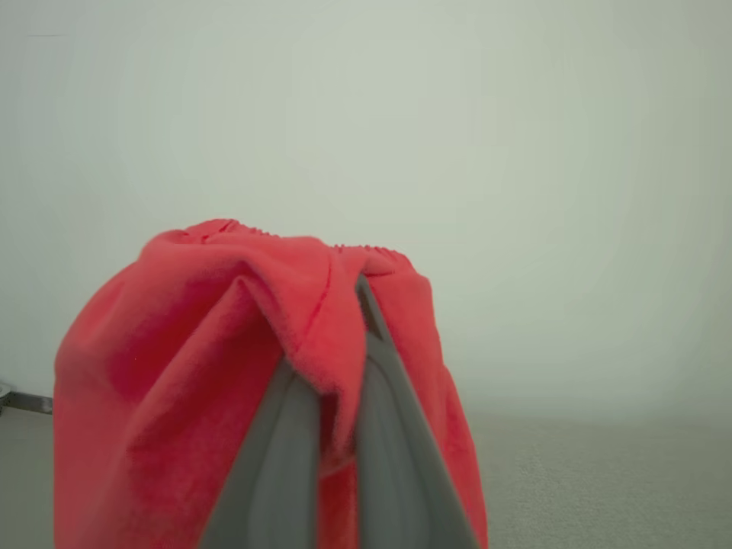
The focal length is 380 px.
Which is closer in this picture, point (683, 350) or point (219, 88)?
point (219, 88)

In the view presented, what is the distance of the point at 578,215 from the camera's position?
0.745 m

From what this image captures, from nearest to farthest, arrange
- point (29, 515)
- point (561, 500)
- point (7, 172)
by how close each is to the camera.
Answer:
point (561, 500), point (29, 515), point (7, 172)

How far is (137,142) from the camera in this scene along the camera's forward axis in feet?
2.296

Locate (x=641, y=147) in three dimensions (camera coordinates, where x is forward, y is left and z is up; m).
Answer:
(0.704, -0.476, 0.219)

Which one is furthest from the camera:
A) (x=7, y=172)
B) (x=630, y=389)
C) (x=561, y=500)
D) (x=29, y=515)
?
(x=630, y=389)

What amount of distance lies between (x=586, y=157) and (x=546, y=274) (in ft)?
0.719

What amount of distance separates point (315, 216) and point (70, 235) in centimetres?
53.7

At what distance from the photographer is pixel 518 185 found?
733 mm

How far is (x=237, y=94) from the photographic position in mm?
683

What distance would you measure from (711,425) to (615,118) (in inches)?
27.72

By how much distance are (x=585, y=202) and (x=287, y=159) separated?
55.7 cm

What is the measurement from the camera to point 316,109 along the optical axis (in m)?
0.693

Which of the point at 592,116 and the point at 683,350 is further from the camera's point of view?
the point at 683,350

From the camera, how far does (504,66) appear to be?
0.671 m

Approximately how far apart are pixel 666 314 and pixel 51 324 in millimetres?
1340

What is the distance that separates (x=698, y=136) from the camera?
0.696 metres

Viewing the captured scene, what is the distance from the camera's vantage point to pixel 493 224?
29.72 inches

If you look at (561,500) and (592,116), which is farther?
(592,116)

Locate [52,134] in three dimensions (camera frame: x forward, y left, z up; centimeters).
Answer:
(68.7, 62.5, 28.5)

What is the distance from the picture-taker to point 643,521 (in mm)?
436

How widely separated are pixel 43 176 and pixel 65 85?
190 mm

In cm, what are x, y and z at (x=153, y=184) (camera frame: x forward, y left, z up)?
(72.4, 42.6, 18.3)
